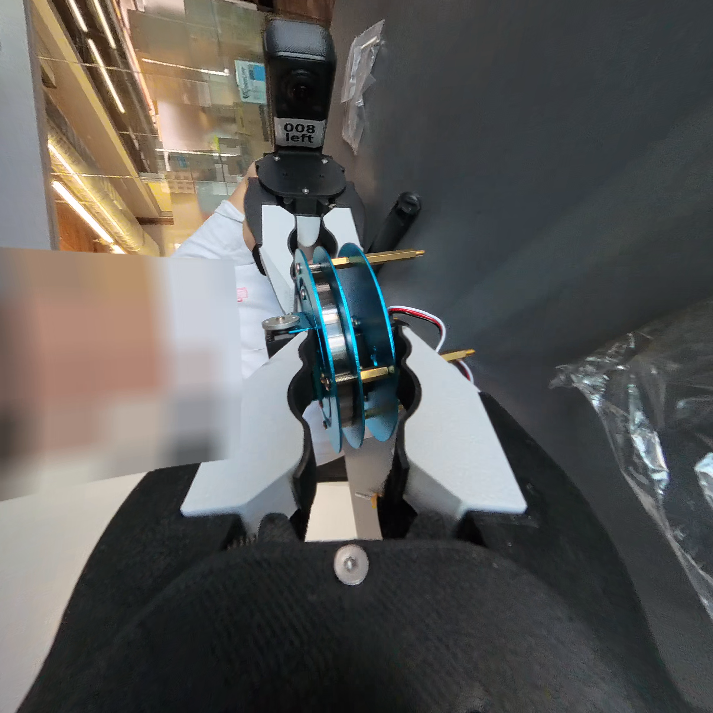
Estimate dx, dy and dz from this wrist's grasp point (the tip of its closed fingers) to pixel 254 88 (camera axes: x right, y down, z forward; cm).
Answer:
(-90.7, -238.3, 252.2)

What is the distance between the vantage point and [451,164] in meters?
0.163

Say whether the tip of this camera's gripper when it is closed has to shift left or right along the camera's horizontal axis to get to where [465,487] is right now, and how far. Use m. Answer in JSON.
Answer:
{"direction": "right", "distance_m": 0.026}

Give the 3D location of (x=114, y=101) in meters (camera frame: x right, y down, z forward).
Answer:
(-2.625, -2.770, 3.246)

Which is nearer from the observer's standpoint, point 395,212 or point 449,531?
point 449,531

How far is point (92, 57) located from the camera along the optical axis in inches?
115.25

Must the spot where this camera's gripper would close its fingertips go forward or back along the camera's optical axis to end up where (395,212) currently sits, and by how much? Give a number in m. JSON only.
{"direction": "forward", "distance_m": 0.044}

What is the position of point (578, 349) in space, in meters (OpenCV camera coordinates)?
(0.085, -0.003, 0.115)

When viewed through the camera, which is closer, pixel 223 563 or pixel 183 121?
pixel 223 563

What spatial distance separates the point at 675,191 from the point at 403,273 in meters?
0.151

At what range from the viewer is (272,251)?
0.217 meters

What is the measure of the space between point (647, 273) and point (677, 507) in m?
0.073

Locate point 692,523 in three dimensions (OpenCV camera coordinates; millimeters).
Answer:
(101, 50, 90)

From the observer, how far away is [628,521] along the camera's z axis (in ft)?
0.350

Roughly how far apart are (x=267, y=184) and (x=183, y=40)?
3664 millimetres

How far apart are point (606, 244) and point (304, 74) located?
20.4cm

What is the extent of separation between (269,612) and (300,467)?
1.18 inches

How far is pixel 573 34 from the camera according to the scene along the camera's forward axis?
101 mm

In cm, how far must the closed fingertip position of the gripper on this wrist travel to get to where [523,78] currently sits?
12.4

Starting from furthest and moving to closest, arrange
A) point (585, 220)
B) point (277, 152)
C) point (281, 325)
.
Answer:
point (277, 152), point (281, 325), point (585, 220)

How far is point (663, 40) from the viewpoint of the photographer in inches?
3.24

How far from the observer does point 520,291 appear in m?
0.134

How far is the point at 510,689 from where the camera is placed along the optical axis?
1.51 inches

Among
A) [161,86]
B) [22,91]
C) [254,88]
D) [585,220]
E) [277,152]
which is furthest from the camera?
[254,88]

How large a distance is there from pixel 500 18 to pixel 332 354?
158 mm

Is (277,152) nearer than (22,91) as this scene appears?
Yes

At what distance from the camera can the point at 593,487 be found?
0.117 m
